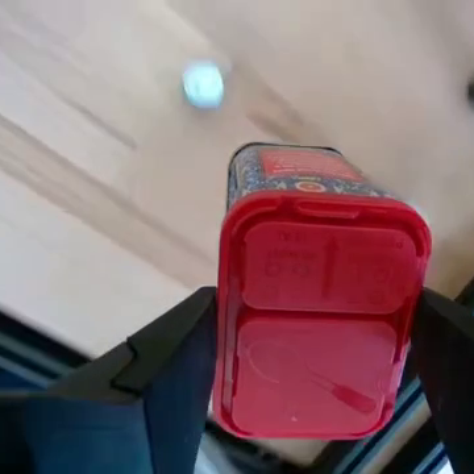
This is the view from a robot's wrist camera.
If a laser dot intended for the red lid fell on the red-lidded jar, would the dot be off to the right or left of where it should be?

right

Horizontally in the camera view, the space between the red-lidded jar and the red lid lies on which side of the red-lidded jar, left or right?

left

